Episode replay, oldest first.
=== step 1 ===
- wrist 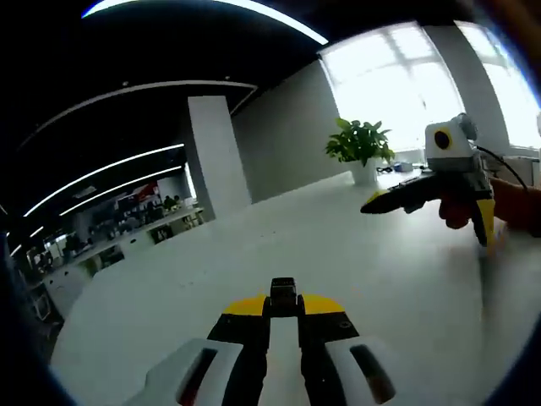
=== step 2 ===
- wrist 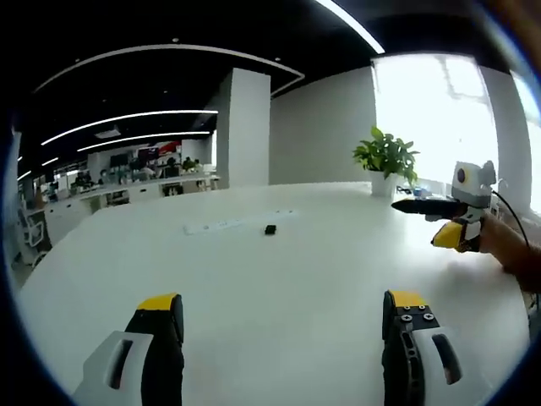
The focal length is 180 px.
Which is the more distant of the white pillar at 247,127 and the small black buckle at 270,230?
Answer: the white pillar
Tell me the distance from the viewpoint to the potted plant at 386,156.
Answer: 0.71 m
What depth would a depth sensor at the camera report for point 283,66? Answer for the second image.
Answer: 2.18 m
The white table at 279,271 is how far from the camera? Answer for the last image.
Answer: 0.22 m
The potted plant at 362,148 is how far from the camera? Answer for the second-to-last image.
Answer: 0.75 m
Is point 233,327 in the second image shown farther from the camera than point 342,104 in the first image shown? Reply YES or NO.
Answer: NO
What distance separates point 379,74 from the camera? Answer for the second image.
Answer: 1.69 m
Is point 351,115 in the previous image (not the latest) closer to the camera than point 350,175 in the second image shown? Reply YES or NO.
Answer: YES
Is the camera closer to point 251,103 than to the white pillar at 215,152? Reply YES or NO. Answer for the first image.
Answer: NO
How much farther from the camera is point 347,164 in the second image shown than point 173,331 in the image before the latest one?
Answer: 2.27 m
